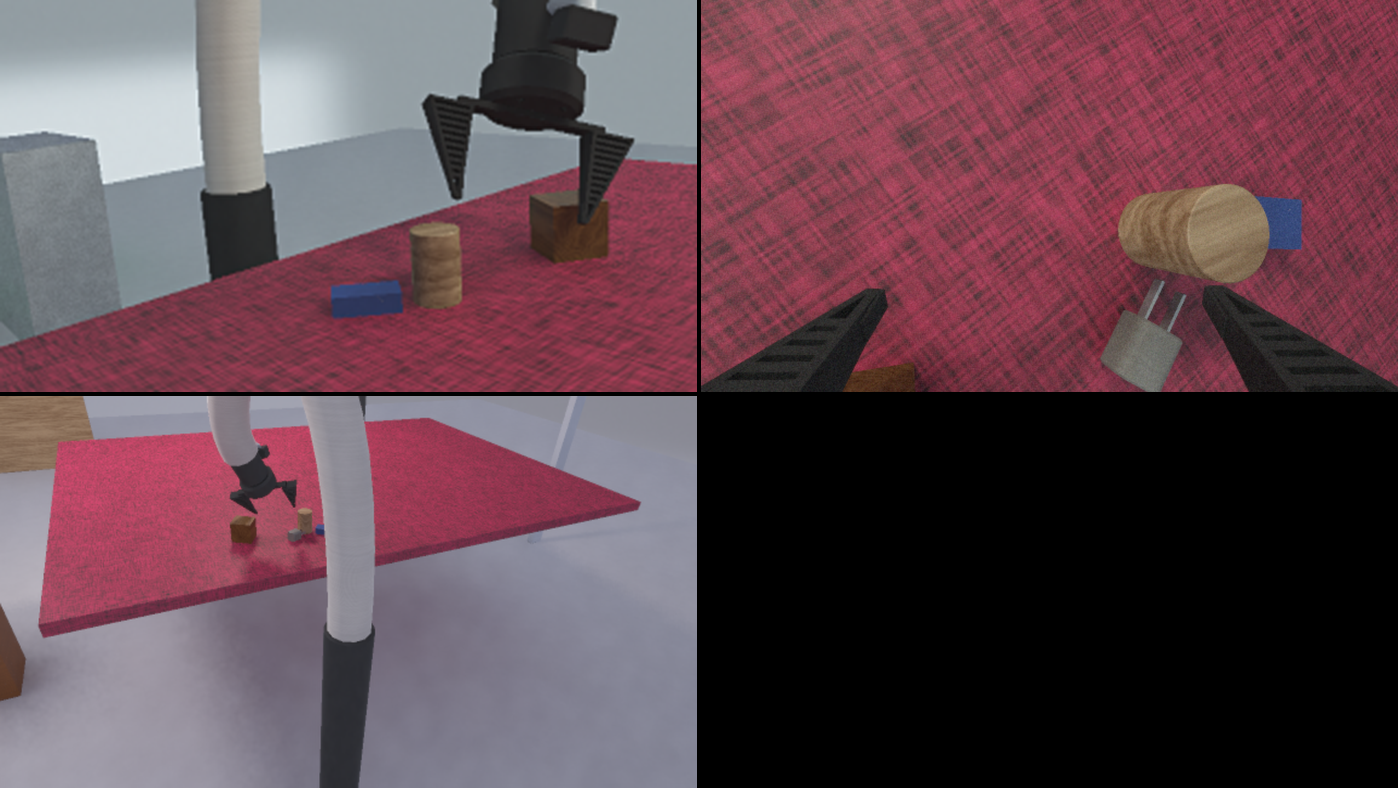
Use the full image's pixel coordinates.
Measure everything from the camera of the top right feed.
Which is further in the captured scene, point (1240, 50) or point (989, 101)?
point (1240, 50)

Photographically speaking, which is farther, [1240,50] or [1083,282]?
[1240,50]

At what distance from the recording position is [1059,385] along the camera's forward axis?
0.571 ft

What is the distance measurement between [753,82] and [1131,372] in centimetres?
18.4

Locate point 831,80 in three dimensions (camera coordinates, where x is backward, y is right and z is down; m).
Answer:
(-0.155, -0.086, -0.046)

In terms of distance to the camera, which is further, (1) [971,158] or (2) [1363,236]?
(2) [1363,236]

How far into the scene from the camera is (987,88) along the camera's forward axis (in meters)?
0.173

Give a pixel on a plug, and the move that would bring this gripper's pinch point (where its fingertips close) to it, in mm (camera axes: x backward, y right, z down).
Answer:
(1144, 343), offset (-44, 40, 30)

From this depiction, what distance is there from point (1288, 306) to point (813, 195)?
0.775 ft

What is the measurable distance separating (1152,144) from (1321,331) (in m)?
0.144

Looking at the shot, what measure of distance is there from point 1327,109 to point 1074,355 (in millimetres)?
201

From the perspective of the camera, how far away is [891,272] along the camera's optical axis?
0.516ft

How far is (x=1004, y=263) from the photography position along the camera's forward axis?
17.0 cm

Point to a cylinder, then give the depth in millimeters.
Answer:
(1197, 232), 136 millimeters

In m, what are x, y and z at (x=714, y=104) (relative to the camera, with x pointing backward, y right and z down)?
(-0.144, -0.122, -0.034)

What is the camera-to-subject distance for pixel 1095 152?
0.610 ft

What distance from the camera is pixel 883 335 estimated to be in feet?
0.509

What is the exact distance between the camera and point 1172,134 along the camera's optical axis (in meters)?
0.199

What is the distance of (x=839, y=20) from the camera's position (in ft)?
0.517
